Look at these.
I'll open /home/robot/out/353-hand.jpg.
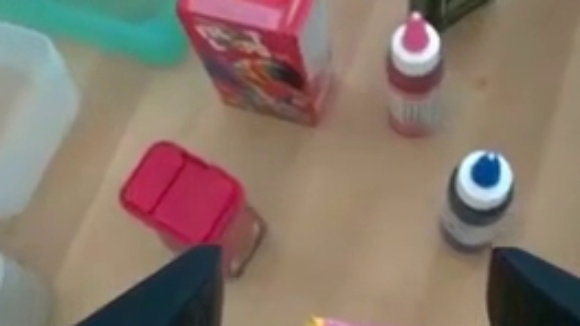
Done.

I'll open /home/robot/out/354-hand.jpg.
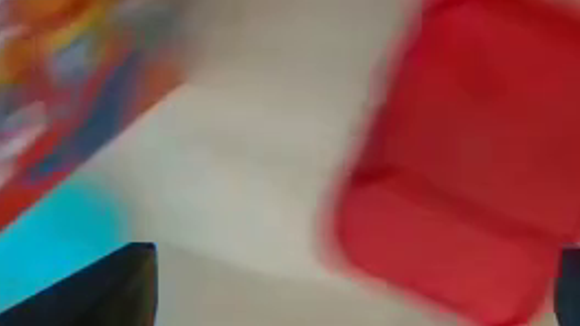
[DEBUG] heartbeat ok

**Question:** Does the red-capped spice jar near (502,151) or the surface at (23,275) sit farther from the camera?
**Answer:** surface at (23,275)

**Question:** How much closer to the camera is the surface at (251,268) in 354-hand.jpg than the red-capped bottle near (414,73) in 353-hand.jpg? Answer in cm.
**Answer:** 15.2

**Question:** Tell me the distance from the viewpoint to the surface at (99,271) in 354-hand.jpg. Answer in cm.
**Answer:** 9.4

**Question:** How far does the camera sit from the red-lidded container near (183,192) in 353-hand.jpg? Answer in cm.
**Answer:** 40.1

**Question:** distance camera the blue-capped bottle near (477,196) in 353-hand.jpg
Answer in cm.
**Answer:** 36.1

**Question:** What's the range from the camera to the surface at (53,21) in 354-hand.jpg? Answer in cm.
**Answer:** 14.8

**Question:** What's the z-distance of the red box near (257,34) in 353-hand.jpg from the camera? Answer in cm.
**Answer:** 39.6

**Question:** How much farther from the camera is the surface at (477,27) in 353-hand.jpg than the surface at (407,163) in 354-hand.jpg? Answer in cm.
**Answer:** 37.3

